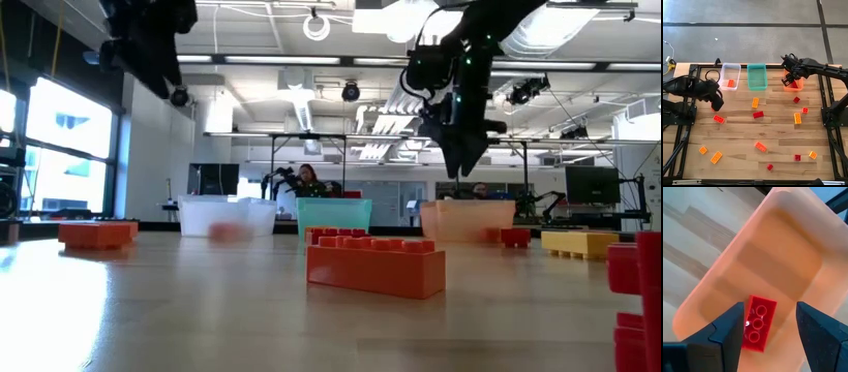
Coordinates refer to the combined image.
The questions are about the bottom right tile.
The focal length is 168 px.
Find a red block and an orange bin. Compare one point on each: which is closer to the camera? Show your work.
Red block: pixel (757, 321), depth ~ 20.1 cm
Orange bin: pixel (795, 253), depth ~ 23.4 cm
Comparison: 20.1 < 23.4
Closer: red block
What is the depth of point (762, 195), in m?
0.224
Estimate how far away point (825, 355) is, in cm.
7.1
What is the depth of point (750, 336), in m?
0.201
